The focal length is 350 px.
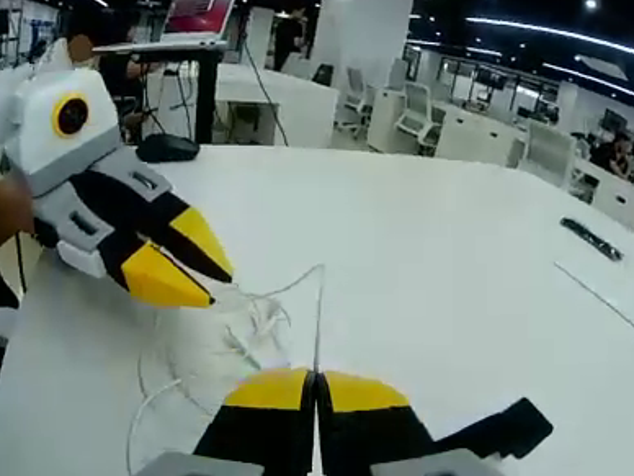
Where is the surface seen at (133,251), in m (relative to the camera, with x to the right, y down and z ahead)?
(-0.108, 0.009, 0.183)

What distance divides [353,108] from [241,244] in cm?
421.9

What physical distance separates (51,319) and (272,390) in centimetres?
19.7

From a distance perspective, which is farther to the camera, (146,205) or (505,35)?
(505,35)

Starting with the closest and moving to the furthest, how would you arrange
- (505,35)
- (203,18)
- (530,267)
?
(530,267)
(203,18)
(505,35)

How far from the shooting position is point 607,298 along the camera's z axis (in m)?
0.35

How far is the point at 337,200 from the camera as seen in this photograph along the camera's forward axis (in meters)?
0.47

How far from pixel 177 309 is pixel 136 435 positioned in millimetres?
105

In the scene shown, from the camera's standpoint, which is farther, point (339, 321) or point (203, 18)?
point (203, 18)

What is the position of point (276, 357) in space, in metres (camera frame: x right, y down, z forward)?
(-0.026, 0.079, 0.218)

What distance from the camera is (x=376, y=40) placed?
4.20 m

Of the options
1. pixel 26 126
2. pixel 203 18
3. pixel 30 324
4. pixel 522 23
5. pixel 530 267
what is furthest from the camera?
pixel 522 23

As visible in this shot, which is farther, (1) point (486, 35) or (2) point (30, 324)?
(1) point (486, 35)

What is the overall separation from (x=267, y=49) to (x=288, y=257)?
6052mm

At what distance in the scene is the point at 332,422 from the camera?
0.282 feet

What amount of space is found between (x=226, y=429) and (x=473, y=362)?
8.66 inches

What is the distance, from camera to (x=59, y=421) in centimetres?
13.2

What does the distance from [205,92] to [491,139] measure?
7.600ft

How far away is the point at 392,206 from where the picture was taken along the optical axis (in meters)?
0.48

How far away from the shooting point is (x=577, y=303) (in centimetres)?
33.2

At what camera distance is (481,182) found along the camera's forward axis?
72.1 centimetres

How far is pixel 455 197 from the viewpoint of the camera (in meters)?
0.58

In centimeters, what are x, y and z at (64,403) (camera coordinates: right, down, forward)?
(-14.5, 9.7, 14.3)
